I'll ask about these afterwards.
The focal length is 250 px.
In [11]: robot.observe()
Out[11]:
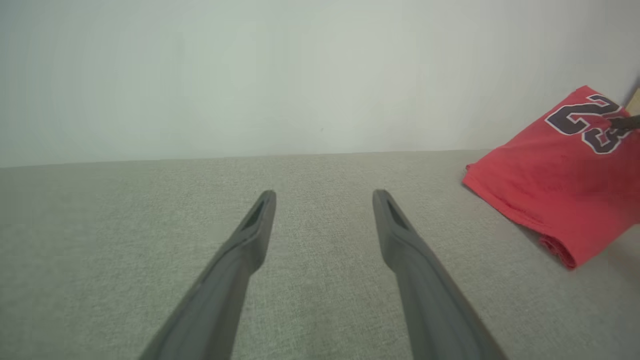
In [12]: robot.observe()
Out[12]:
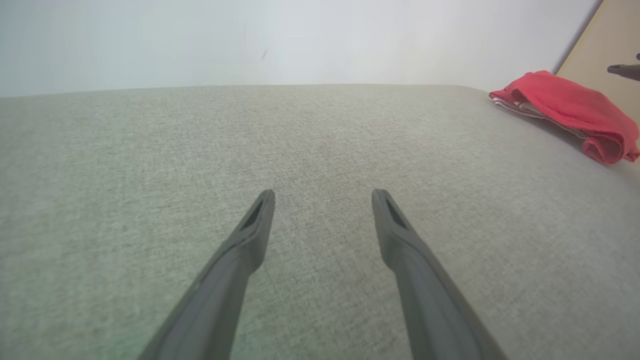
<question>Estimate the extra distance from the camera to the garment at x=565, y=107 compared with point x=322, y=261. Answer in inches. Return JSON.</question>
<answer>{"value_in": 8.2}</answer>
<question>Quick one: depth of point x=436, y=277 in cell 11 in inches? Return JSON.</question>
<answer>{"value_in": 2.6}</answer>
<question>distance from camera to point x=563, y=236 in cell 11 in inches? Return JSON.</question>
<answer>{"value_in": 9.3}</answer>
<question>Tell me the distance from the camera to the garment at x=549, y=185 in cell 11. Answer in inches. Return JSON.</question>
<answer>{"value_in": 11.3}</answer>
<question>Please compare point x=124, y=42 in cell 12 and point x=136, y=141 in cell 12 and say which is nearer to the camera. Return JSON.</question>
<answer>{"value": "point x=136, y=141 in cell 12"}</answer>
